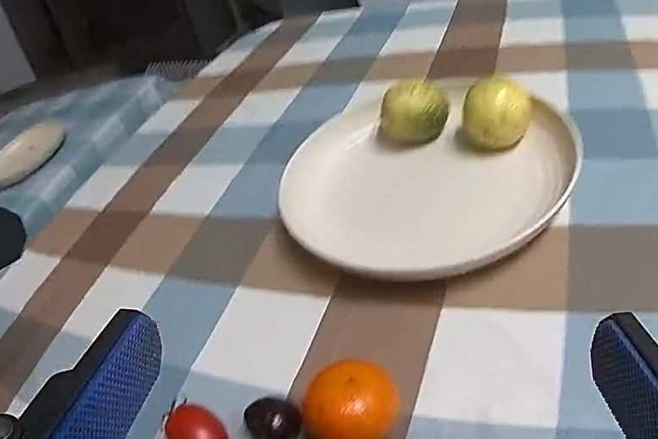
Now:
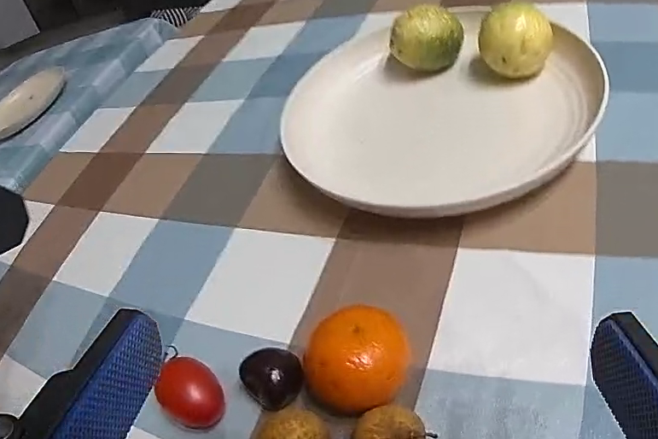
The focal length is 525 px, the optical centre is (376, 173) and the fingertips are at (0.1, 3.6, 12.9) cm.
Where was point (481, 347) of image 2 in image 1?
[462, 395]
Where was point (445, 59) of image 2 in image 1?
[431, 131]
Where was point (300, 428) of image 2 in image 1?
out of view
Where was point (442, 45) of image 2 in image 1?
[429, 119]
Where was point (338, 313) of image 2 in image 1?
[332, 365]
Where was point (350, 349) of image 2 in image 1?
[344, 397]
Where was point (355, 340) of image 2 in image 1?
[349, 388]
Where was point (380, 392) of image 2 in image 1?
[371, 434]
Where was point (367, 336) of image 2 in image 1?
[359, 385]
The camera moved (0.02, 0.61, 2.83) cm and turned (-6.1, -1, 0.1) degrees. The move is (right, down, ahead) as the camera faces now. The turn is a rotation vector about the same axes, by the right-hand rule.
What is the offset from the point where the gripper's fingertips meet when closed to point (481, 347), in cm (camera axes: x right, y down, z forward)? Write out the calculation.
Same point in image 1: (462, 395)
Lens distortion: too large to triangulate
Depth ≈ 21.7 cm
Right of the camera ≈ 4.6 cm
Down from the camera ≈ 7.6 cm
Offset = (right, down, depth) - fingertips = (4.6, 7.6, 21.7) - (0.1, 3.6, 12.9) = (4.5, 4.0, 8.8) cm
Would closing now pinch that exact spot? no
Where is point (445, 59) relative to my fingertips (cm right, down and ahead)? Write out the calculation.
Same point in image 1: (431, 131)
Lens distortion: too large to triangulate
Depth ≈ 35.9 cm
Right of the camera ≈ 4.8 cm
Down from the camera ≈ -8.0 cm
Offset = (right, down, depth) - fingertips = (4.8, -8.0, 35.9) - (0.1, 3.6, 12.9) = (4.7, -11.6, 23.0) cm
Would closing now pinch that exact spot? no
